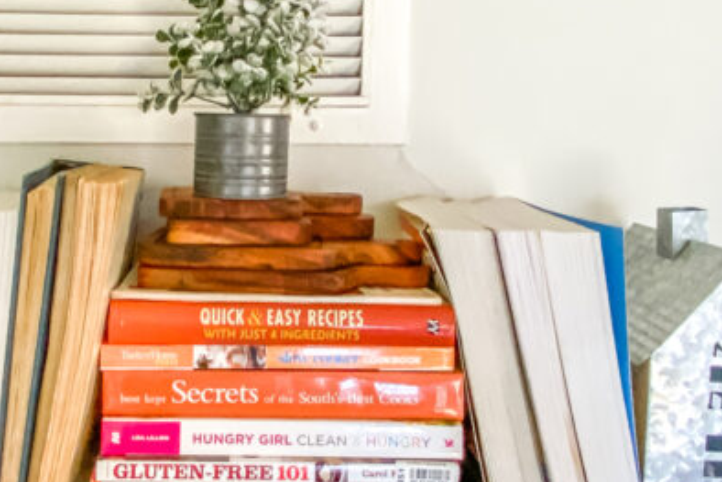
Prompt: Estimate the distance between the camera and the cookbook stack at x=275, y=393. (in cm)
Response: 56.4cm

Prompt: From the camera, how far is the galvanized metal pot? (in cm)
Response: 60.9cm

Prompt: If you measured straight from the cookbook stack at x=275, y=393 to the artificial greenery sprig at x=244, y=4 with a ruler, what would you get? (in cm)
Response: 25.1cm

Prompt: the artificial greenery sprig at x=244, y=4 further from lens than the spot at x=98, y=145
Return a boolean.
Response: False

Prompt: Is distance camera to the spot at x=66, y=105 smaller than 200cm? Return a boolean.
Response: True

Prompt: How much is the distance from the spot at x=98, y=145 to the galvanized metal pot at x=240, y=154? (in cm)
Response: 17.6cm

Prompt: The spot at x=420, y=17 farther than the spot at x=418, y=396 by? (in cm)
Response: 17.3cm

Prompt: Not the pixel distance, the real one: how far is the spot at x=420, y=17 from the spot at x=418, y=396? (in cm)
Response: 32.3cm

